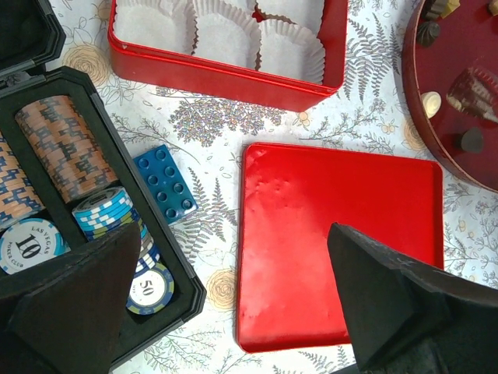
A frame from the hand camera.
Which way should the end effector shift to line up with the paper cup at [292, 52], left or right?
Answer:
right
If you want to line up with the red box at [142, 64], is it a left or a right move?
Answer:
left
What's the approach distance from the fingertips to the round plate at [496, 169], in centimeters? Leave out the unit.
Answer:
21.6
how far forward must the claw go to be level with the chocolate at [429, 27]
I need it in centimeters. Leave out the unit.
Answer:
31.6
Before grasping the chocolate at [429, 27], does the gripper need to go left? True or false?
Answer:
false
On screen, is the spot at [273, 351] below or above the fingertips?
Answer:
below
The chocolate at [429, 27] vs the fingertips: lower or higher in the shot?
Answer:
higher
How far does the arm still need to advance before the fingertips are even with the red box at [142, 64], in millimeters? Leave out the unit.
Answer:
166
